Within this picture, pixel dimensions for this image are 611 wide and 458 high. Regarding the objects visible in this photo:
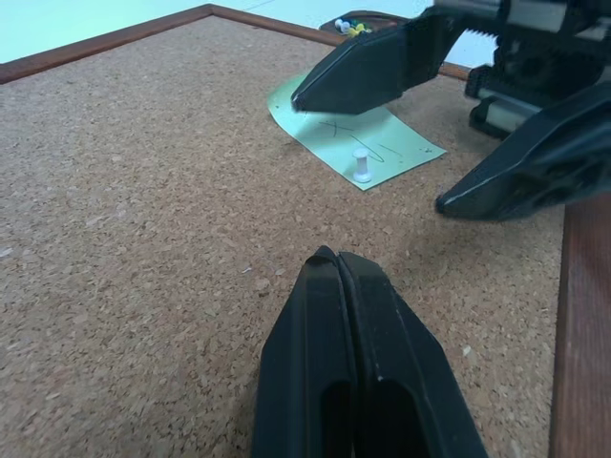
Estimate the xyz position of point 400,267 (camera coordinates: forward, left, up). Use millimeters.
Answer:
(117, -30, -11)

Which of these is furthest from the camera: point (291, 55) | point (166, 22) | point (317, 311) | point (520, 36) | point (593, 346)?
point (166, 22)

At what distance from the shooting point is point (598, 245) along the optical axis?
0.128 meters

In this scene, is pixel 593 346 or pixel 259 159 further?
pixel 259 159

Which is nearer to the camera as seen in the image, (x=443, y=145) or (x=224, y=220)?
(x=224, y=220)

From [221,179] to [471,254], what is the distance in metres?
0.093

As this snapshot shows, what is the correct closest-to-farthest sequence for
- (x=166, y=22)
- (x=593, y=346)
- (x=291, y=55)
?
(x=593, y=346) < (x=291, y=55) < (x=166, y=22)

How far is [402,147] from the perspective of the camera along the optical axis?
0.167m

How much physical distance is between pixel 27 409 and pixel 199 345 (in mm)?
38

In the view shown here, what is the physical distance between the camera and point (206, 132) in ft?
0.547

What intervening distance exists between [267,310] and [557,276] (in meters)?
0.092

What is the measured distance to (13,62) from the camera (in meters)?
0.207

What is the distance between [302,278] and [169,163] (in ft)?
0.294

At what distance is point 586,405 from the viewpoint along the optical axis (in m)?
0.088

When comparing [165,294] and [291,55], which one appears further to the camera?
[291,55]

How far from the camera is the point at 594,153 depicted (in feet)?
0.304

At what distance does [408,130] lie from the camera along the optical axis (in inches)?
7.00

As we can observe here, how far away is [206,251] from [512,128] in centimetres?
12.2

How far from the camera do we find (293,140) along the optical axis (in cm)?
16.5

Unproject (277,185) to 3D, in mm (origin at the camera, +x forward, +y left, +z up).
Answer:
(142, 11, 18)

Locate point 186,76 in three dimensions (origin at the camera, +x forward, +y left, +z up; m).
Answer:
(0.208, 0.066, 0.088)

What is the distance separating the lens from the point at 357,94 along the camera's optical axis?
154mm

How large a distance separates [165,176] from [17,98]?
0.104m
